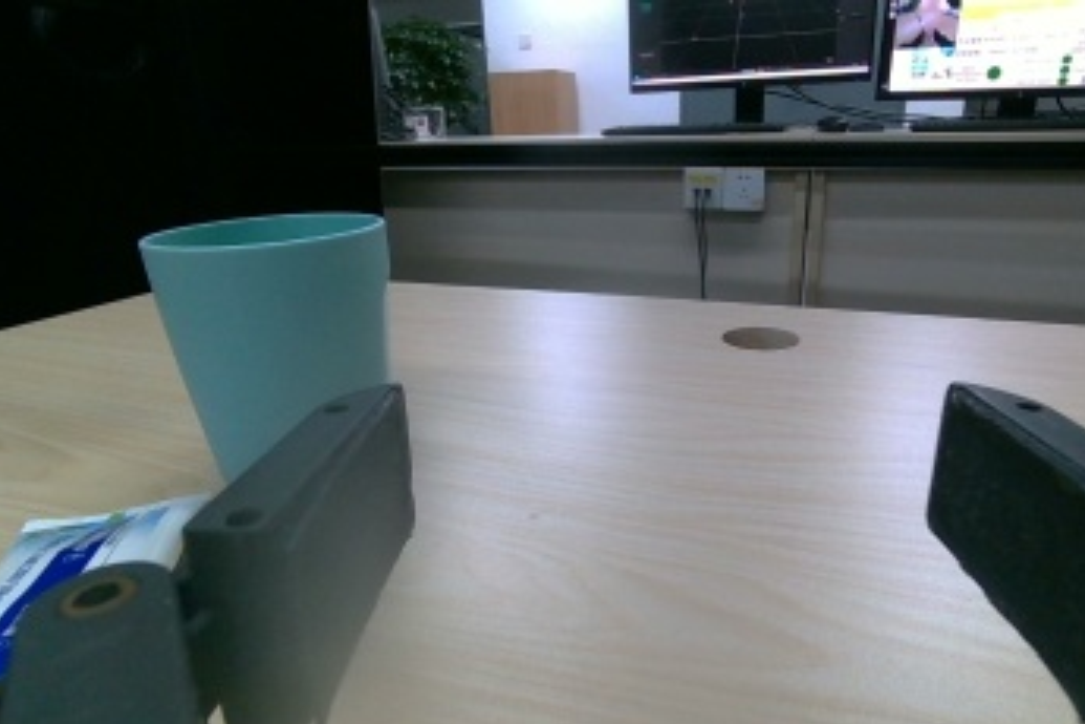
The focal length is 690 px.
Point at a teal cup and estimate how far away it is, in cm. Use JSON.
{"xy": [268, 284], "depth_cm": 22.7}
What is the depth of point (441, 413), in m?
0.343
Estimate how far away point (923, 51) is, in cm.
148.2
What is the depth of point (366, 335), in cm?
25.9
